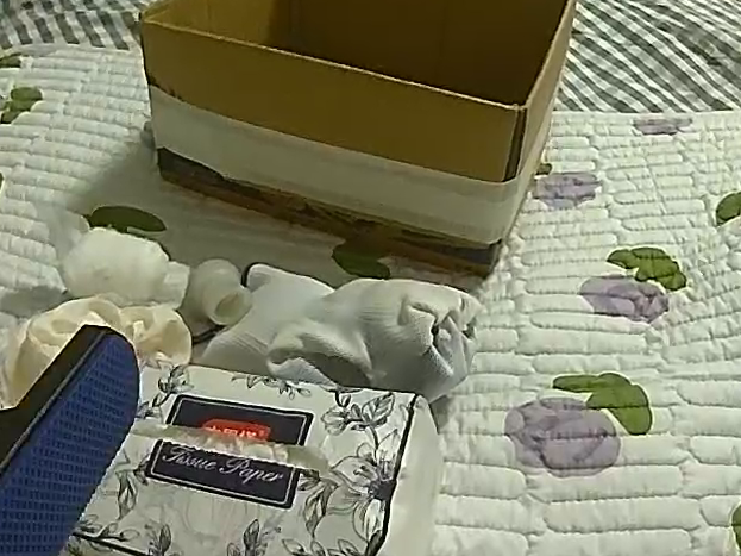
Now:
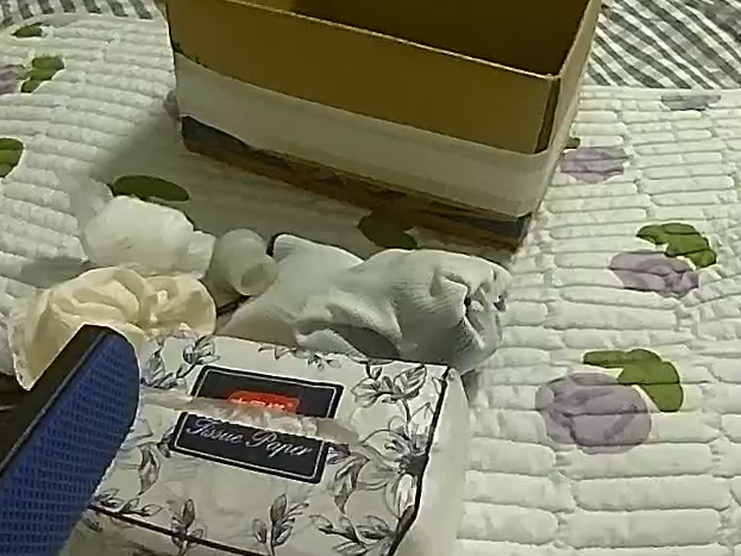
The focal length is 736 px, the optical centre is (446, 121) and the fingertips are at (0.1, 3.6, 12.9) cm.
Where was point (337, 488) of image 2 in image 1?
[307, 514]
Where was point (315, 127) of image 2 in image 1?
[288, 158]
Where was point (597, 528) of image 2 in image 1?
[568, 549]
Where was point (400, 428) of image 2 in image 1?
[368, 454]
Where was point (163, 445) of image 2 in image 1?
[140, 472]
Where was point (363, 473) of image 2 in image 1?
[332, 498]
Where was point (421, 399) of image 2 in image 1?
[389, 426]
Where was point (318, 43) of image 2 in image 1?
[289, 75]
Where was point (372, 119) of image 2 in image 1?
[344, 150]
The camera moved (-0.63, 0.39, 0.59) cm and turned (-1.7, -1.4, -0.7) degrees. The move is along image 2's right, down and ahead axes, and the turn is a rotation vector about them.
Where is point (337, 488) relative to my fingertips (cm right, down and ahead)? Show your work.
Match in image 1: (307, 514)
Lens distortion: too large to triangulate
Depth by eye ≈ 19.8 cm
Right of the camera ≈ -3.3 cm
Down from the camera ≈ 10.9 cm
Offset = (right, down, depth) - fingertips = (-3.3, 10.9, 19.8) - (0.1, 3.6, 12.9) = (-3.4, 7.3, 6.9) cm
Is that point where the fingertips would close? no
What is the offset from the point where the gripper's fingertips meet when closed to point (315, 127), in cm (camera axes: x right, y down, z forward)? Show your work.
Match in image 1: (288, 158)
Lens distortion: small
Without the rotation = (288, 158) rotated by (1.7, 1.4, 0.7) degrees = (307, 134)
Shift in x = 307 - 315 = -8 px, too small to triangulate
Depth by eye ≈ 38.7 cm
Right of the camera = (x - centre x) × depth / focal length = (315 - 446) × 38.7 / 736 = -6.9 cm
Down from the camera = (y - centre y) × depth / focal length = (127 - 121) × 38.7 / 736 = 0.3 cm
Offset = (right, down, depth) - fingertips = (-6.9, 0.3, 38.7) - (0.1, 3.6, 12.9) = (-7.0, -3.3, 25.8) cm
Is that point where the fingertips would close? no
